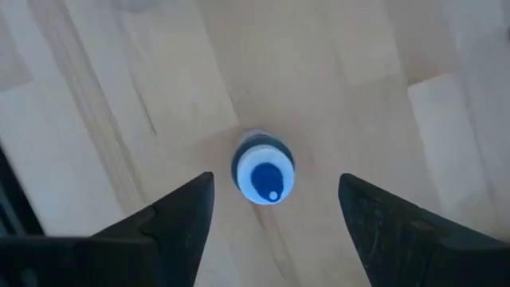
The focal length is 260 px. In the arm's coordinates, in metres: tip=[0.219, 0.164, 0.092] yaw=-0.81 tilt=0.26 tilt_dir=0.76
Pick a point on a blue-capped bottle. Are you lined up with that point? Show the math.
Blue-capped bottle: pixel (264, 177)
Where the gripper would land: (277, 178)
Offset right in the image ≈ -0.006 m
Offset up in the image ≈ 0.000 m
Image right, in the arm's axes = (cos(yaw), sin(yaw)) = (cos(-0.81), sin(-0.81)) = (0.689, -0.724)
Image up, in the arm's axes = (-sin(yaw), cos(yaw)) = (0.724, 0.689)
Move = offset right × image right + offset up × image up = -0.006 × (0.689, -0.724) + 0.000 × (0.724, 0.689) = (-0.004, 0.004) m
Target = tip + move = (0.219, 0.164) + (-0.004, 0.004) = (0.215, 0.168) m
Length of the move = √((-0.004)² + 0.004²) = 0.006 m
Lined up (within 0.02 m)? 0.006 < 0.02, so yes
